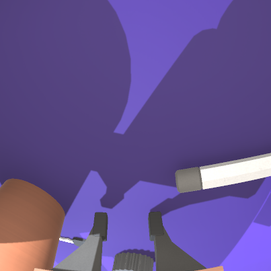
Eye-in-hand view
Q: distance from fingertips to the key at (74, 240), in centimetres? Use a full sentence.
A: The key at (74, 240) lies roughly 8.5 centimetres from the fingertips.
